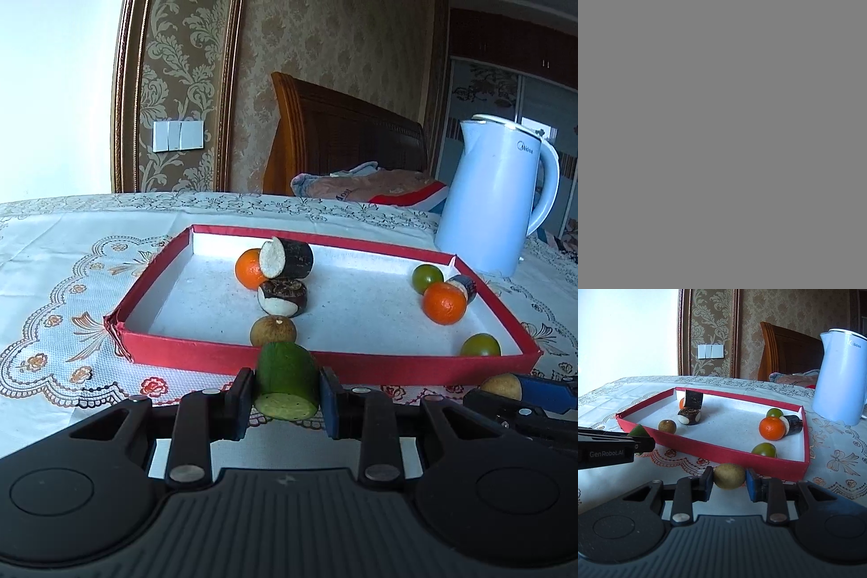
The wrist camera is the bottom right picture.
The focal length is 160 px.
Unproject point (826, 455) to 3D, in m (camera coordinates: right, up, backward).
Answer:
(0.165, -0.037, -0.227)

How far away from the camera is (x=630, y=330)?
0.73 m

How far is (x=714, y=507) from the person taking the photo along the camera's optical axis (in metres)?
0.16

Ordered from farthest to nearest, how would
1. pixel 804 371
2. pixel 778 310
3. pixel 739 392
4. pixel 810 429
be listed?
pixel 804 371 > pixel 778 310 > pixel 739 392 > pixel 810 429

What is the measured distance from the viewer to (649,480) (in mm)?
186

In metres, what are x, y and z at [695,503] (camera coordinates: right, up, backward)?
(-0.028, -0.074, -0.162)

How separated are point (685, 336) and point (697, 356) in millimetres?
154

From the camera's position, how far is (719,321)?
34.76 inches

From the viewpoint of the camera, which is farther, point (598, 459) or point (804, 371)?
point (804, 371)

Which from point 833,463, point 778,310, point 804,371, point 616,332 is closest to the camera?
point 833,463

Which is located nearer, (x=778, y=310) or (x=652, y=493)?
(x=652, y=493)

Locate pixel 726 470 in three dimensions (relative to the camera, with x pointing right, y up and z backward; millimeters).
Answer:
(3, -30, -133)

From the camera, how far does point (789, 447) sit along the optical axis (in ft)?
0.81

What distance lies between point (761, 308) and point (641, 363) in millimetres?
975

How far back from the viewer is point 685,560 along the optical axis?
3.7 centimetres

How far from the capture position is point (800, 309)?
114.2 centimetres

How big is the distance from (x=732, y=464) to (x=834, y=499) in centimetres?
8.9

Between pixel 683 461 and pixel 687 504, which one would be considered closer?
pixel 687 504

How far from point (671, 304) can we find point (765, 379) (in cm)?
86.1

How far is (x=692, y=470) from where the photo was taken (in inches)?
8.14

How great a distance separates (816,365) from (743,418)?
5.189 feet

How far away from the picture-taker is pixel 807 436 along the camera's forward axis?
220mm

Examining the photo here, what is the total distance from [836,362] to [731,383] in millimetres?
368
